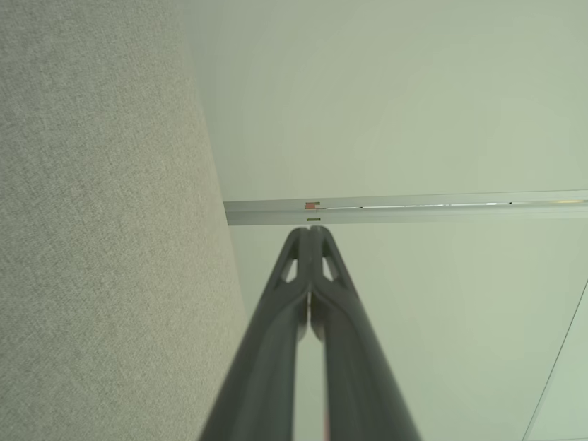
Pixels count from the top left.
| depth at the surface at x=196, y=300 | 37.0 cm. |
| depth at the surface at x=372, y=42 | 65.1 cm. |
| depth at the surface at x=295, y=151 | 77.1 cm. |
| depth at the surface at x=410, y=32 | 63.7 cm. |
